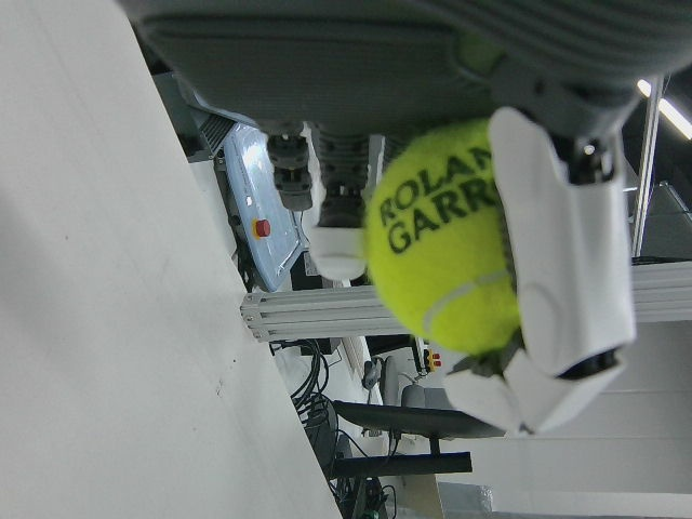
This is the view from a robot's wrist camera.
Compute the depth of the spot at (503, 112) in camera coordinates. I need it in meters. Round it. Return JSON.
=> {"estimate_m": 0.09}
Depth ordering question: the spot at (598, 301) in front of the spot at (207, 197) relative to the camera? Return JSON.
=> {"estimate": true}
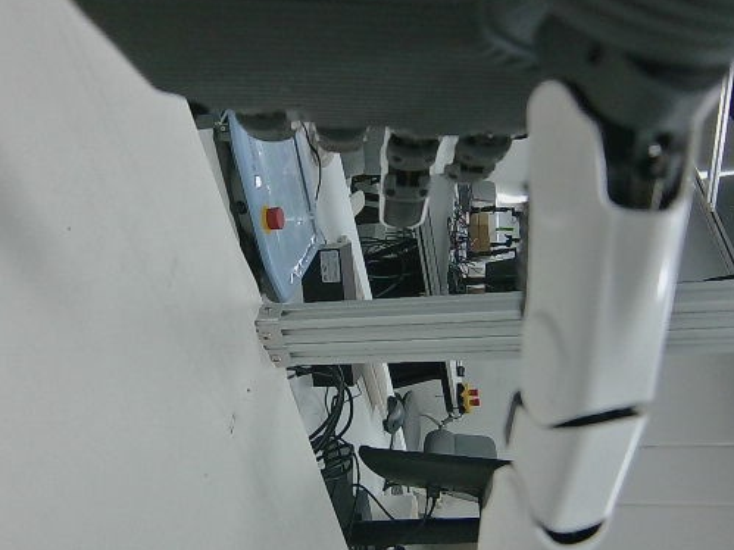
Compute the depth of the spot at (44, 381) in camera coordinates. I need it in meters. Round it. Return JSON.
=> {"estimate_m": 0.41}
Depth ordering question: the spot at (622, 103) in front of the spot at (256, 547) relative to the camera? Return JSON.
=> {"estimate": true}
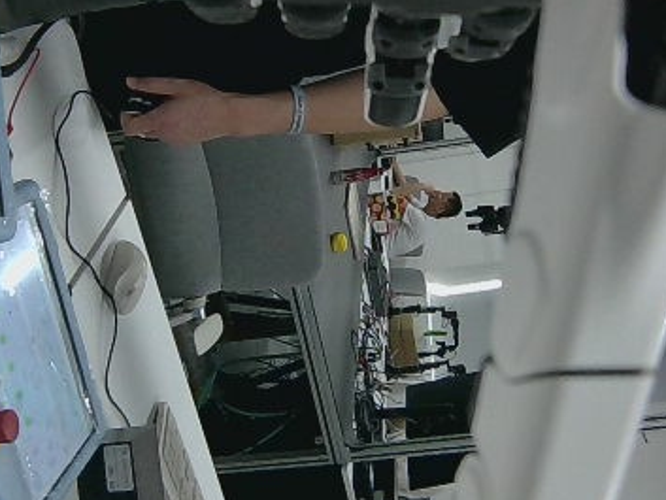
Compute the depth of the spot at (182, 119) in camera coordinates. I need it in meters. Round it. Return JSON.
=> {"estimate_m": 1.06}
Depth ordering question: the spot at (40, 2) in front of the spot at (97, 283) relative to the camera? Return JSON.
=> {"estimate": true}
